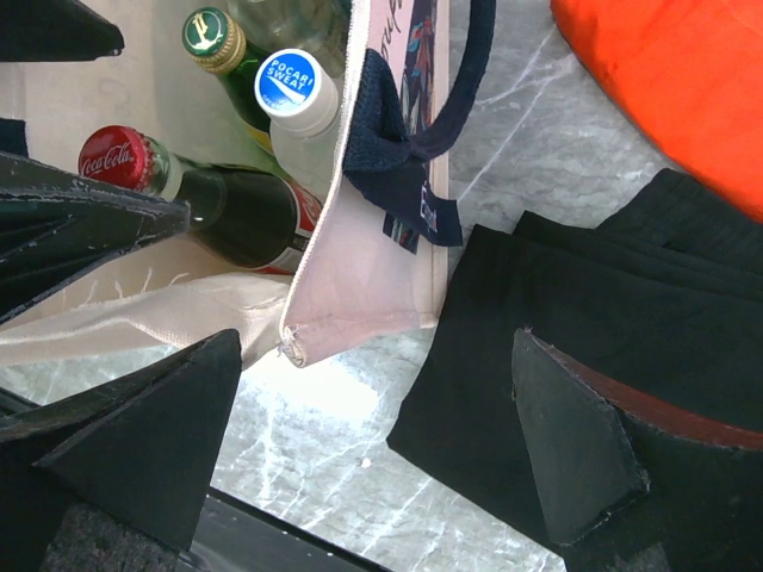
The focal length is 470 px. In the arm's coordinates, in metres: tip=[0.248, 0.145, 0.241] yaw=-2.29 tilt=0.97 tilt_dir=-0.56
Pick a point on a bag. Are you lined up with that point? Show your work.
Bag: pixel (301, 312)
Spot straight below the gripper: (448, 329)
Gap right in the picture: about -0.021 m
Gap up in the picture: about 0.009 m
Picture right, in the arm's axes = (cos(yaw), sin(yaw)) = (cos(-2.29), sin(-2.29)) = (-0.659, -0.752)
Picture up, in the arm's axes = (-sin(yaw), cos(yaw)) = (0.752, -0.659)
Move = gap right * picture right + gap up * picture up = -0.021 * (-0.659, -0.752) + 0.009 * (0.752, -0.659) = (0.021, 0.010) m
New position = tip + move = (0.248, 0.145) + (0.021, 0.010) = (0.269, 0.155) m
Length of the move = sqrt(0.021^2 + 0.010^2) = 0.023 m
Lined up (within 0.02 m)? 0.023 >= 0.02, so no
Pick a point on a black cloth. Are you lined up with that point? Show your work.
Black cloth: pixel (661, 318)
Spot straight below the gripper: (448, 329)
Gap right in the picture: about 0.144 m
Gap up in the picture: about 0.008 m
Picture right, in the arm's axes = (cos(yaw), sin(yaw)) = (cos(-2.29), sin(-2.29)) = (-0.659, -0.752)
Picture up, in the arm's axes = (-sin(yaw), cos(yaw)) = (0.752, -0.659)
Move = gap right * picture right + gap up * picture up = 0.144 * (-0.659, -0.752) + 0.008 * (0.752, -0.659) = (-0.089, -0.114) m
New position = tip + move = (0.248, 0.145) + (-0.089, -0.114) = (0.159, 0.031) m
Length of the move = sqrt((-0.089)^2 + (-0.114)^2) = 0.145 m
Lined up (within 0.02 m)? 0.145 >= 0.02, so no
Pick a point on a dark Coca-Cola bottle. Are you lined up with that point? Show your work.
Dark Coca-Cola bottle: pixel (255, 217)
Spot straight below the gripper: (448, 329)
Gap right in the picture: about -0.076 m
Gap up in the picture: about 0.056 m
Picture right, in the arm's axes = (cos(yaw), sin(yaw)) = (cos(-2.29), sin(-2.29)) = (-0.659, -0.752)
Picture up, in the arm's axes = (-sin(yaw), cos(yaw)) = (0.752, -0.659)
Move = gap right * picture right + gap up * picture up = -0.076 * (-0.659, -0.752) + 0.056 * (0.752, -0.659) = (0.092, 0.020) m
New position = tip + move = (0.248, 0.145) + (0.092, 0.020) = (0.340, 0.165) m
Length of the move = sqrt(0.092^2 + 0.020^2) = 0.094 m
Lined up (within 0.02 m)? 0.094 >= 0.02, so no
